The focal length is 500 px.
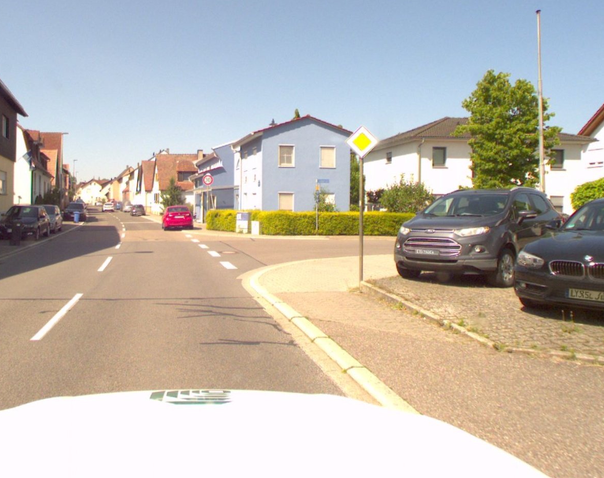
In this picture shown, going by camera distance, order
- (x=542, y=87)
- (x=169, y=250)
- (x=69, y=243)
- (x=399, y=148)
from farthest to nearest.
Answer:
(x=399, y=148) → (x=69, y=243) → (x=169, y=250) → (x=542, y=87)

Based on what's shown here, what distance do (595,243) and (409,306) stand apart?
7.17 feet

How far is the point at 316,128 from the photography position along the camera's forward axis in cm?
3018

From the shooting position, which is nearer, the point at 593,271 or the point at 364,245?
the point at 593,271

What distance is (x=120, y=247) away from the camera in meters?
17.3

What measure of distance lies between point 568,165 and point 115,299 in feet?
111

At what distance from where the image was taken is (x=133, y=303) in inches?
299

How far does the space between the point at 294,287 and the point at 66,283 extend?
4440 mm

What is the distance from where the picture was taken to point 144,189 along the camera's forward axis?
241ft

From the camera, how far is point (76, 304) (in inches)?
286

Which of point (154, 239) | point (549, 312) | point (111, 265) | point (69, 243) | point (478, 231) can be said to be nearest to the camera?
point (549, 312)

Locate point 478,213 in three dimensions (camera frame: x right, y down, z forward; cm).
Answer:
(323, -52, 1077)

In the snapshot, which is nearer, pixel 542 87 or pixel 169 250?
pixel 542 87

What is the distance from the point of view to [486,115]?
17.1 m

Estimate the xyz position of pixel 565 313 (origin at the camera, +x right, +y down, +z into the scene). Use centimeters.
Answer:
(297, 84, 693)

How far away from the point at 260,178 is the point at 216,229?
4.30 meters

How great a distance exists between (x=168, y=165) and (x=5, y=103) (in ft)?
115

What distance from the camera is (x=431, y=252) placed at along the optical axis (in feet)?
28.5

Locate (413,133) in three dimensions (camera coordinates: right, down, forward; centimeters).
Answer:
(698, -711, 3586)

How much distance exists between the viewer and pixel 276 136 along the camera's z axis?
29.4m

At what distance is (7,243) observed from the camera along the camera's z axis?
16.9 meters

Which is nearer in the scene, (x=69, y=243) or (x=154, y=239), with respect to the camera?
(x=69, y=243)

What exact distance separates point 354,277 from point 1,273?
7.82 m
